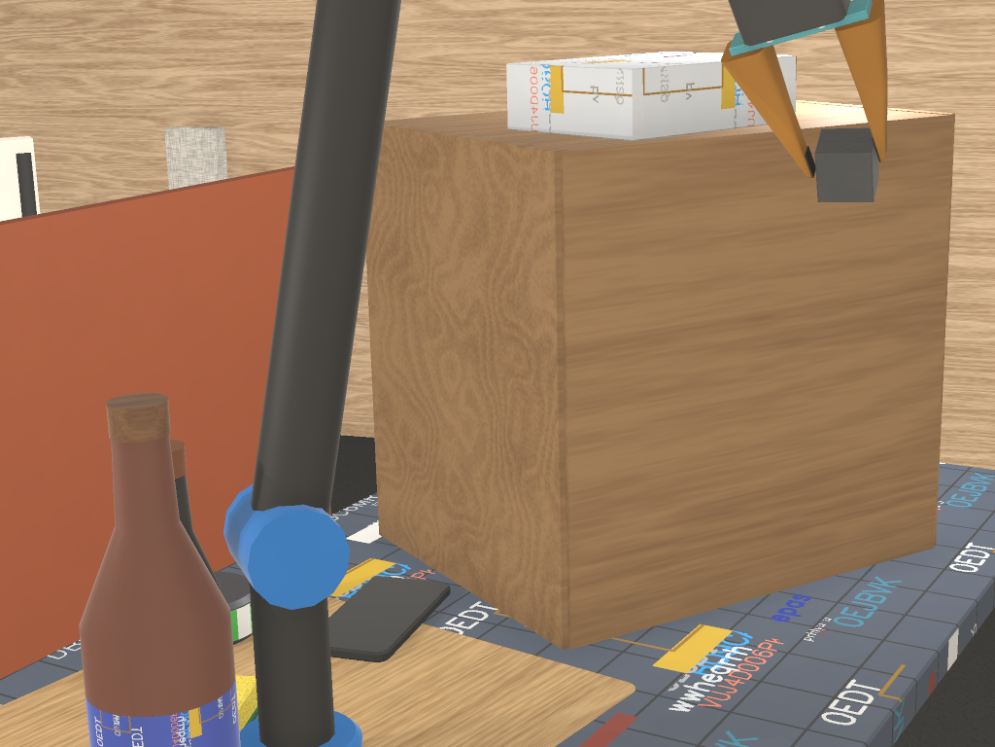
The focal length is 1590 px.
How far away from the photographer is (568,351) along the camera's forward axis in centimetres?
115.2

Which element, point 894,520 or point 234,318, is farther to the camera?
point 234,318

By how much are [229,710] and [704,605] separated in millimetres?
549

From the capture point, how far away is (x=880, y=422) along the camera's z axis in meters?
1.332

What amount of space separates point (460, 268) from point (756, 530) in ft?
1.045

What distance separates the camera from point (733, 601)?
1.286 m

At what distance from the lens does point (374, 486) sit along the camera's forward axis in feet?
11.837

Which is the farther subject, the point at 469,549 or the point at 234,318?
the point at 234,318

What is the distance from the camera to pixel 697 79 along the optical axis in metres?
1.200

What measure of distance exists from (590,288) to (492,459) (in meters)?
0.184

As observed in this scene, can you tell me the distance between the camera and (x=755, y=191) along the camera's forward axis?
121.2cm

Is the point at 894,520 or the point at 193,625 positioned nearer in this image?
the point at 193,625

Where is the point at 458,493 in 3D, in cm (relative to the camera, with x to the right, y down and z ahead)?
(-3.3, 10.0, 131.9)

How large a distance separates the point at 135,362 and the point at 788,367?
791mm

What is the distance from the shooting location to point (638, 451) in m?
1.204

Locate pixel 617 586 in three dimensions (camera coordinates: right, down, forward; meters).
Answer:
(0.092, 0.164, 1.220)

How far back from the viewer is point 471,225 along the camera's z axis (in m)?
1.232

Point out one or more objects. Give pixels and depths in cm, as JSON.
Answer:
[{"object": "cube", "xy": [846, 165], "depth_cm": 104.7}, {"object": "bottle", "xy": [154, 606], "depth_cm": 77.8}]
